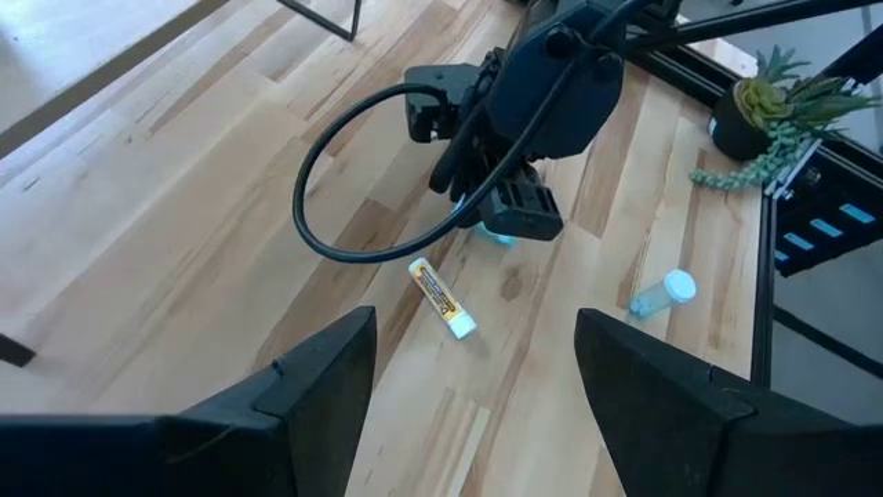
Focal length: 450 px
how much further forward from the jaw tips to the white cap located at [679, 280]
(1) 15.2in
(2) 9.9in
(2)
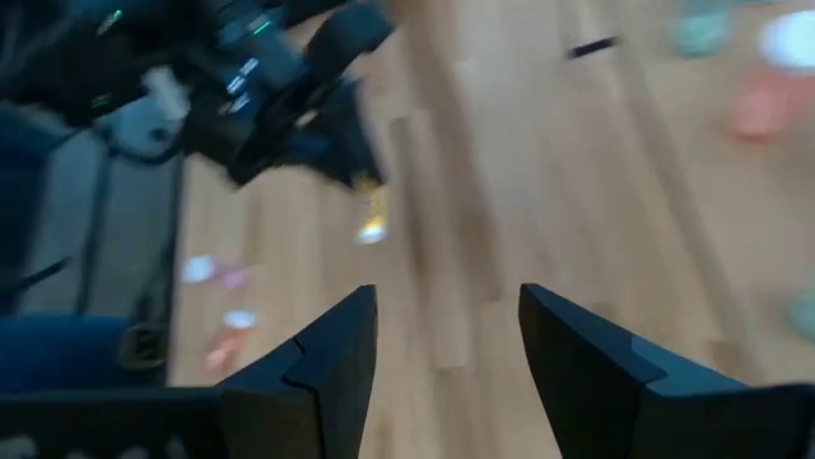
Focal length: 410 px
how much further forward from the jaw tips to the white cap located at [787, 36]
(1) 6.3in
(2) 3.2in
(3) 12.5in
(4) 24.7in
(2)
